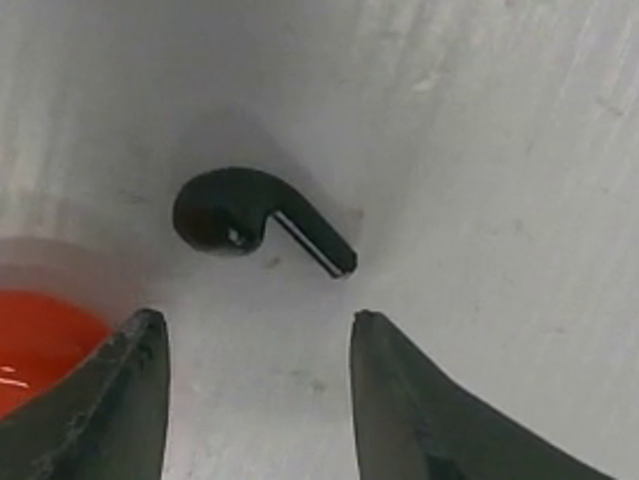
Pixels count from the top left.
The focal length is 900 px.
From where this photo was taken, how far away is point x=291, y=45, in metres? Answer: 0.142 m.
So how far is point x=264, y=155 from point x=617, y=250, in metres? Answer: 0.068 m.
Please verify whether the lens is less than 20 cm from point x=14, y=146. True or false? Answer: True.
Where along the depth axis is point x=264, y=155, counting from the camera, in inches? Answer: 5.9 in.
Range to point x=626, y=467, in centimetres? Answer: 19.1 cm.
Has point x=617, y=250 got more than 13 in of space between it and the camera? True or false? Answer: False.
